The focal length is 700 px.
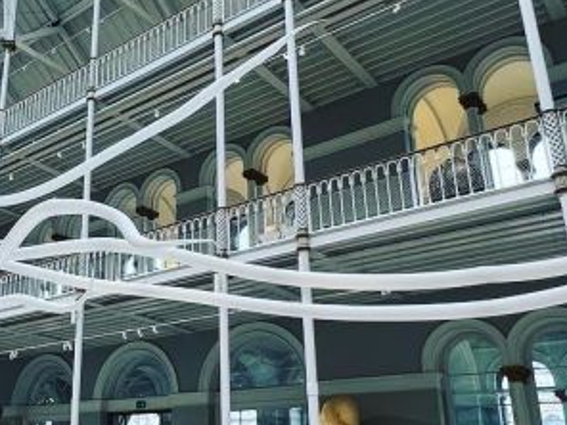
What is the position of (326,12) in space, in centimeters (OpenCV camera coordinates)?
(49, -281, 1044)

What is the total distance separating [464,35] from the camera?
40.1 ft

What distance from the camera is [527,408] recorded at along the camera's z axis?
1085cm

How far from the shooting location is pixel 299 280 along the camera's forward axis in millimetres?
1514

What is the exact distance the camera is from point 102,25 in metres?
15.6

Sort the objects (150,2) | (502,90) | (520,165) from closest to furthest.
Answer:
1. (520,165)
2. (502,90)
3. (150,2)

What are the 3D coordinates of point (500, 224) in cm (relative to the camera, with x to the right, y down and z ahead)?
(241, 17, 900)

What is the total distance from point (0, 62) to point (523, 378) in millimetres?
13588

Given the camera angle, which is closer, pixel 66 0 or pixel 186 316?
pixel 186 316

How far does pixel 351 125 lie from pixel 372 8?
2.98 meters

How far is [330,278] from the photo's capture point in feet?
4.95

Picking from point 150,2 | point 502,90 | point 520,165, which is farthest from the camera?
point 150,2

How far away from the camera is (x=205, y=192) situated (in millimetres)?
14198

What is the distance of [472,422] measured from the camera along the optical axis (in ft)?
36.8

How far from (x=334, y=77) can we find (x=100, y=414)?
830cm

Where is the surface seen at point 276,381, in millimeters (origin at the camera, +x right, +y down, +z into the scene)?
(-208, 3088, 12836)

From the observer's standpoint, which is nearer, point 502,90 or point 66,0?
point 502,90

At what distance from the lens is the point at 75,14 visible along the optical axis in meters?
15.6

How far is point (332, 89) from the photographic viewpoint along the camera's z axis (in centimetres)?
1332

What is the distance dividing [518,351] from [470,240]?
2432 millimetres

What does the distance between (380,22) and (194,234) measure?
448 cm

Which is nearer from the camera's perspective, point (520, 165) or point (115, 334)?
point (520, 165)

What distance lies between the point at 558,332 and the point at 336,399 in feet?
10.8
